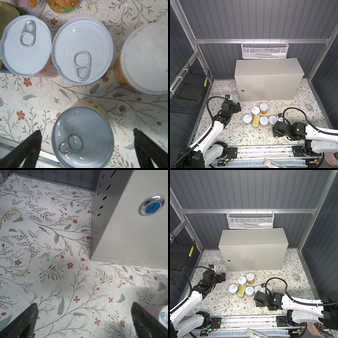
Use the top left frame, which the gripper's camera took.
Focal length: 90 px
wrist-cam TCP alignment to the orange-labelled can at 63,6 = left: 4.1 centimeters / up: 12.3 centimeters
fingers to the orange-labelled can at 63,6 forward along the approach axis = 13.7 centimeters
